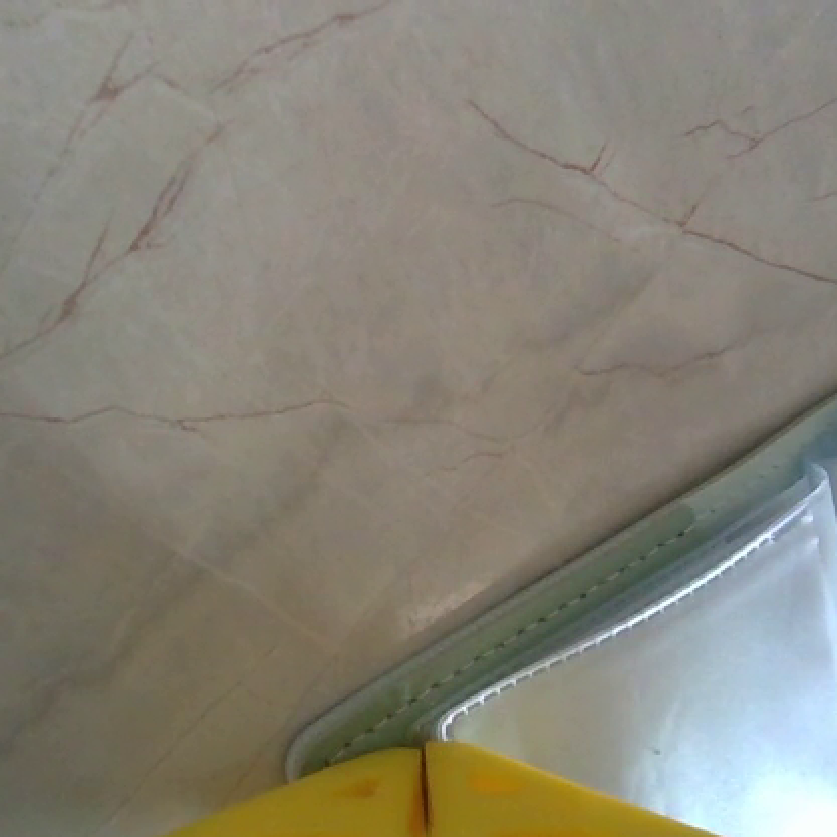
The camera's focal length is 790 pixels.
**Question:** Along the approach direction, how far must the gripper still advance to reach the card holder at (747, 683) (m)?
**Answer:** 0.018

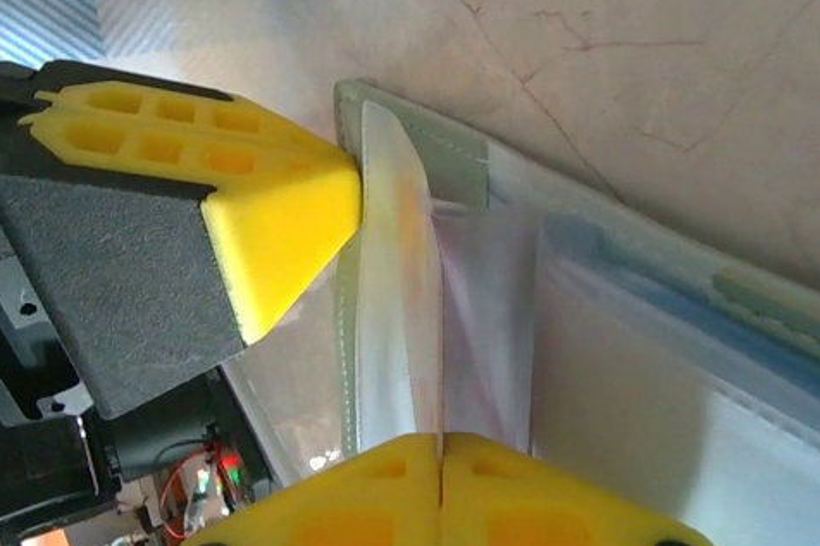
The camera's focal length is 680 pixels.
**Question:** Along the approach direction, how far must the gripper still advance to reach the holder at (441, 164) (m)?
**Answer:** 0.042

